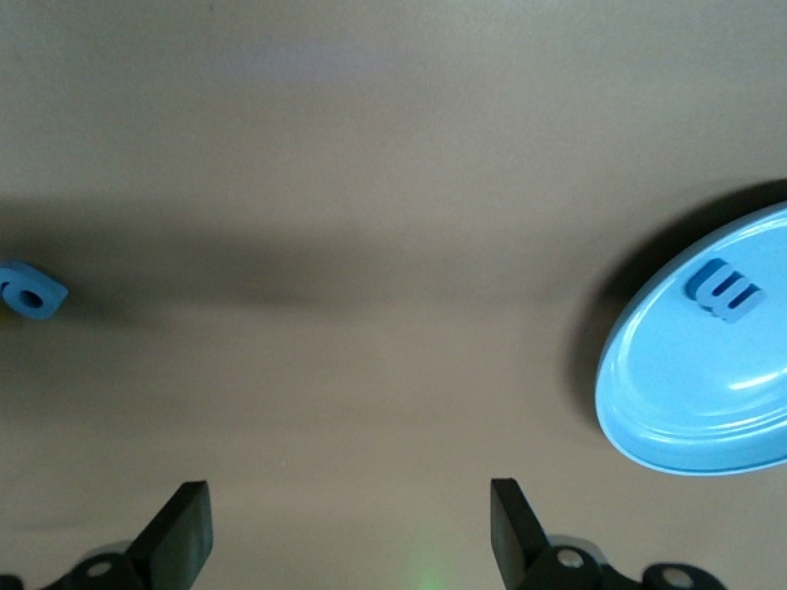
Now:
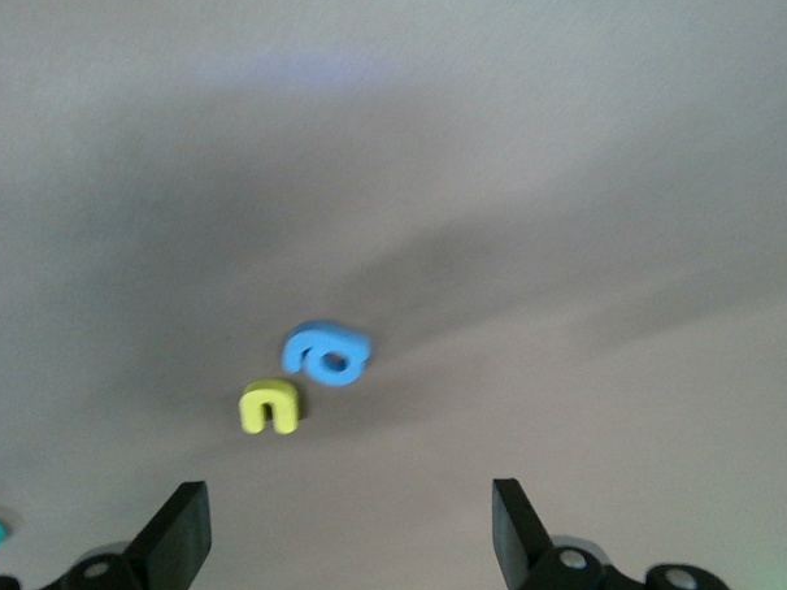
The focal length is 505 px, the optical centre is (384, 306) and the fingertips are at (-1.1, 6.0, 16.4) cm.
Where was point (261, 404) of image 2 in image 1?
out of view
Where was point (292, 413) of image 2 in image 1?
out of view
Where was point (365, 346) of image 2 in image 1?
[59, 294]
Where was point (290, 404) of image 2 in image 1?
out of view
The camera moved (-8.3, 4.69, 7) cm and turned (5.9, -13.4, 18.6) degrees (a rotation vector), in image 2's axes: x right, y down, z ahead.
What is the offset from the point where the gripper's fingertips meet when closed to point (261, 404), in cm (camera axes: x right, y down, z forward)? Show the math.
In image 1: out of view, so can't triangulate
Depth by eye ≈ 21.8 cm
Right of the camera = (x − centre x) × depth / focal length = (261 − 384) × 21.8 / 505 = -5.3 cm
Down from the camera = (y − centre y) × depth / focal length = (404 − 306) × 21.8 / 505 = 4.2 cm
Offset = (right, down, depth) − fingertips = (-5.3, 4.2, 21.8) − (-1.1, 6.0, 16.4) = (-4.2, -1.8, 5.4) cm
Between the fingers? no
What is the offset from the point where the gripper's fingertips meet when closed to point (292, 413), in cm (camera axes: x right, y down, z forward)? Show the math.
In image 1: out of view, so can't triangulate
Depth by eye ≈ 22.0 cm
Right of the camera = (x − centre x) × depth / focal length = (292 − 384) × 22.0 / 505 = -4.0 cm
Down from the camera = (y − centre y) × depth / focal length = (413 − 306) × 22.0 / 505 = 4.7 cm
Offset = (right, down, depth) − fingertips = (-4.0, 4.7, 22.0) − (-1.1, 6.0, 16.4) = (-2.9, -1.3, 5.6) cm
Between the fingers? no
